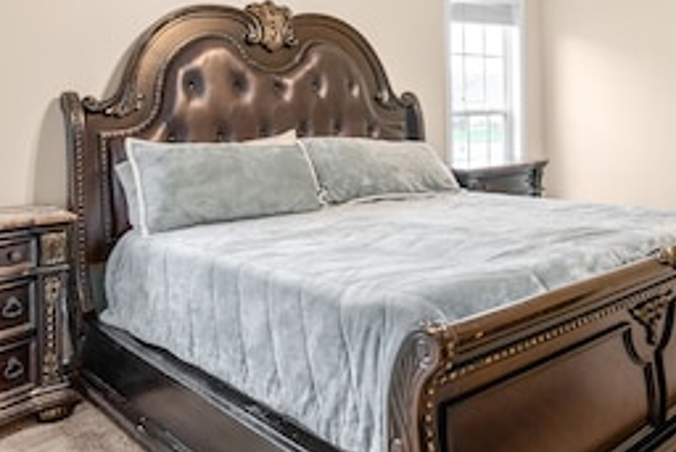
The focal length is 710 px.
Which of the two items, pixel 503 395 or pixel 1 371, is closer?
pixel 503 395

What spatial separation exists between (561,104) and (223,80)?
274 centimetres

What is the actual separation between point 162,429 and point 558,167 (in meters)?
3.62

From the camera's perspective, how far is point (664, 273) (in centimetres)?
215

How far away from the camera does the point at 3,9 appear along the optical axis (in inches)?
130

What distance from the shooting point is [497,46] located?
207 inches

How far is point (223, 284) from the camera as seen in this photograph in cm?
248

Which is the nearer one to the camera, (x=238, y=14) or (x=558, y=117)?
(x=238, y=14)

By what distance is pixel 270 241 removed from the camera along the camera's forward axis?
8.97ft

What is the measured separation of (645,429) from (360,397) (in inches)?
40.6

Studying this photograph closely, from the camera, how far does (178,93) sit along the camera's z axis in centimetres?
365

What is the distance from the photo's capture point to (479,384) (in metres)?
1.73

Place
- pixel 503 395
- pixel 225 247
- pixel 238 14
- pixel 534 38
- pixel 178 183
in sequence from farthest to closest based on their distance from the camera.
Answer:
pixel 534 38 → pixel 238 14 → pixel 178 183 → pixel 225 247 → pixel 503 395

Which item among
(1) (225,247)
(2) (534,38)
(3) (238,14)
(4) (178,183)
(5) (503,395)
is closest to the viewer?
(5) (503,395)

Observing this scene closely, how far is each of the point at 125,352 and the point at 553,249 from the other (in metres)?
1.70

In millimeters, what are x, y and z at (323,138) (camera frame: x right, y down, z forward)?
(-59, -489, 3932)

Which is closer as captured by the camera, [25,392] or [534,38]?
[25,392]

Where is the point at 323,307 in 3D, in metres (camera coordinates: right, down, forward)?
(-0.02, 0.20, 2.02)

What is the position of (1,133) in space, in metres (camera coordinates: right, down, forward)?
(-1.43, -0.44, 3.39)

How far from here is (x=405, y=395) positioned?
1.63 metres

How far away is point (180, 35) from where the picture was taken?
368 cm

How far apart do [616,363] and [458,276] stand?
1.95 ft

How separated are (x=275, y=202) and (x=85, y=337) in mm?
945
